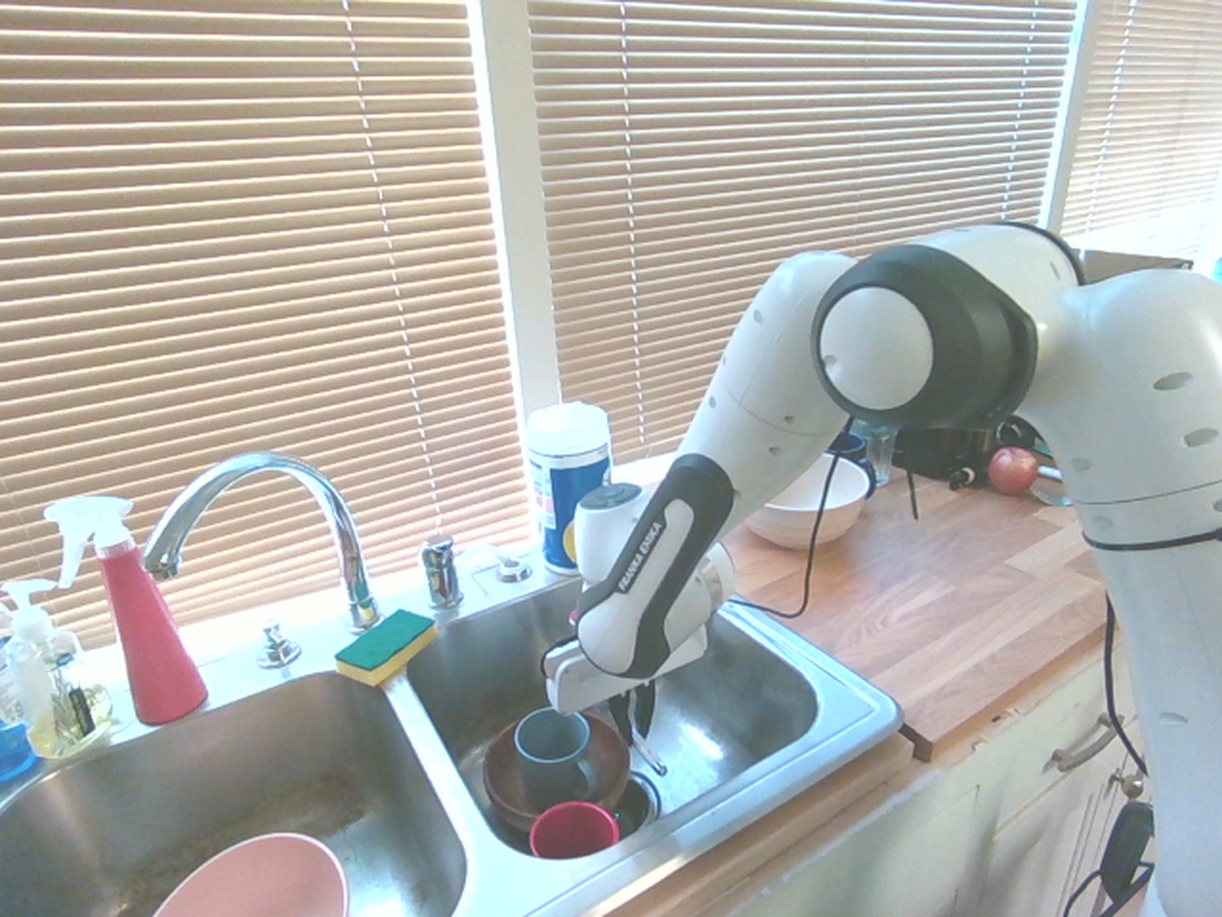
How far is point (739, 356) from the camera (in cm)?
56.3
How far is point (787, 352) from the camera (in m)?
0.53
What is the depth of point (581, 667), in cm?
83.7
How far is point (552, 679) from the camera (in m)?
0.83
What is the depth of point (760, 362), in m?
0.55
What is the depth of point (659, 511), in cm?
61.2
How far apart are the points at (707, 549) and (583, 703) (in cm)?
33.7
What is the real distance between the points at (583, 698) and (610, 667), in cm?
18.6
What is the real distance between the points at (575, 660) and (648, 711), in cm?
15.0
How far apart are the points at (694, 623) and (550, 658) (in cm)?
19.7
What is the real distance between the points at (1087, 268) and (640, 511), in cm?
43.4
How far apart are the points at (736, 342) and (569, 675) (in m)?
0.44
